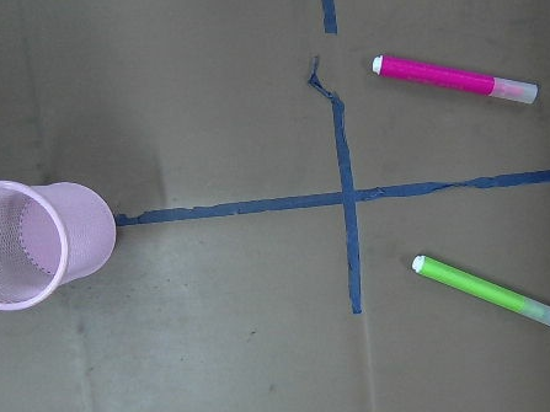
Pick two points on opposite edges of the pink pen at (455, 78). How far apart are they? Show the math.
True size ≈ 13.4 cm
Edges: (373, 63), (535, 94)
Apparent size = √((535 - 373)² + (94 - 63)²) = 165 px
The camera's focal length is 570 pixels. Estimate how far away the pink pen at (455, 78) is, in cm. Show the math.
Depth = focal length × true size / apparent size = 570 × 13.4 / 165 = 46.3 cm
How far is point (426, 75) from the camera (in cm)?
46.0
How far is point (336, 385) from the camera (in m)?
0.499
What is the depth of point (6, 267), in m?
0.442
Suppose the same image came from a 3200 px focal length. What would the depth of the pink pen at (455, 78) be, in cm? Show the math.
Depth = focal length × true size / apparent size = 3200 × 13.4 / 165 = 259.9 cm
